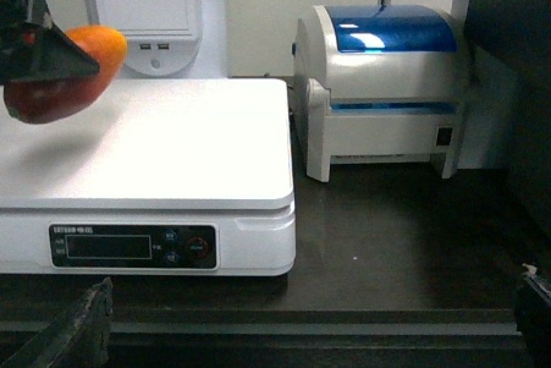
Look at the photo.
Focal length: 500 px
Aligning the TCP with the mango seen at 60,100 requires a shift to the left.
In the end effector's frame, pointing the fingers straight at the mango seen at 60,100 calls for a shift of 0.17 meters to the left and 0.06 meters down.
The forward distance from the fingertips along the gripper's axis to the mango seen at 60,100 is 0.29 meters.
